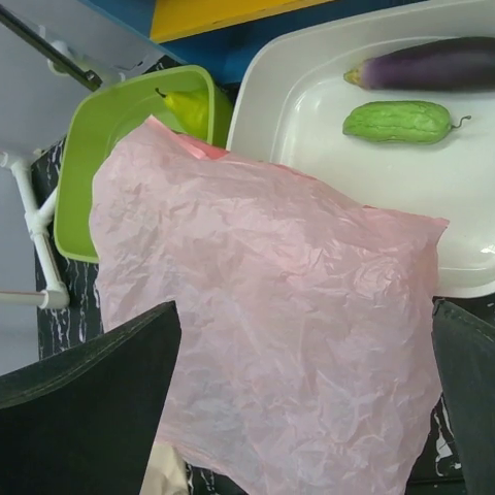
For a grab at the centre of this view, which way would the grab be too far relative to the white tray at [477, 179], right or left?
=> left
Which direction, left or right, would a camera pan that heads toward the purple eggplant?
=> right
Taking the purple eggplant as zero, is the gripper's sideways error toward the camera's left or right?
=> left
